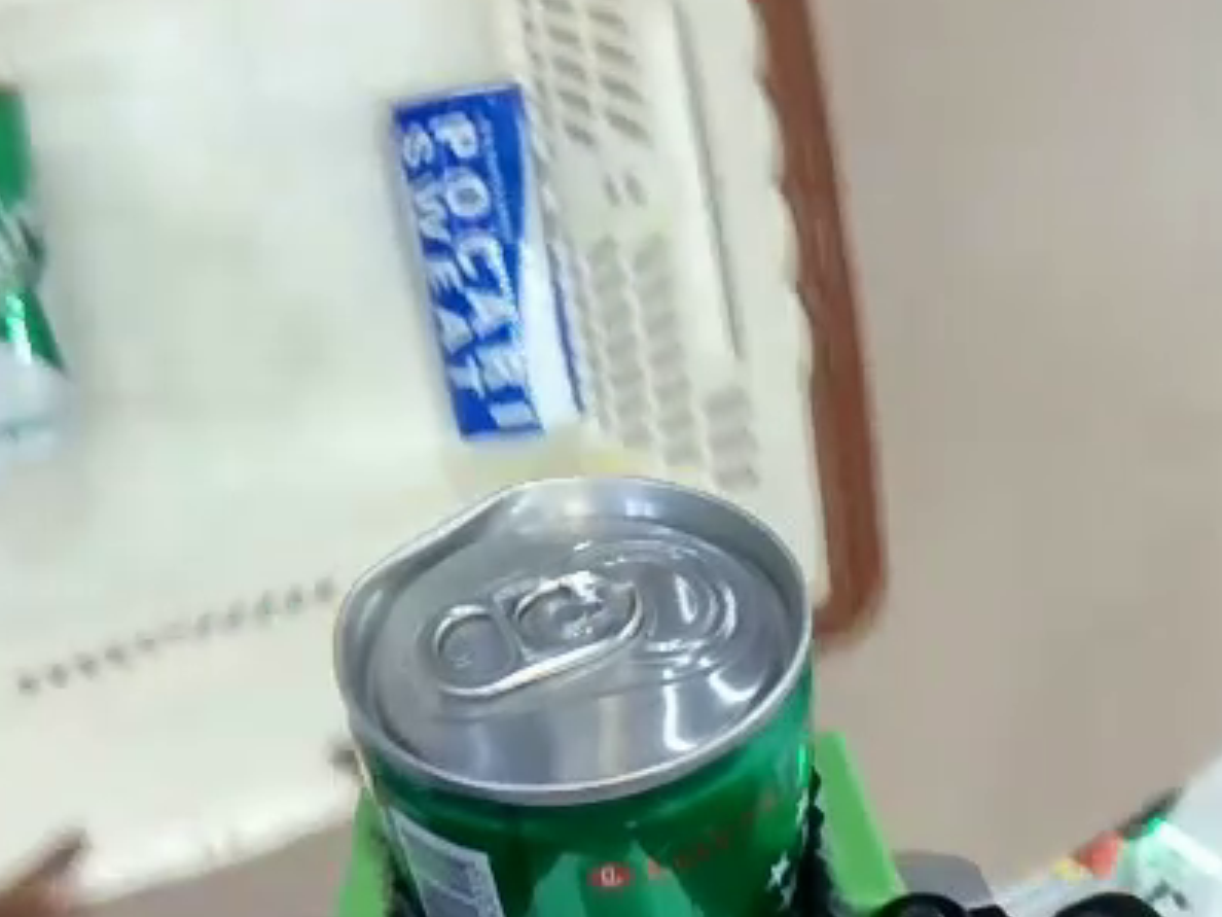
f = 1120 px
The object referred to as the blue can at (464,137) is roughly 13.0 cm long.
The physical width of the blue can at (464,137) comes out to 4.7 cm.
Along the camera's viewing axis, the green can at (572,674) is 12.0 cm out.
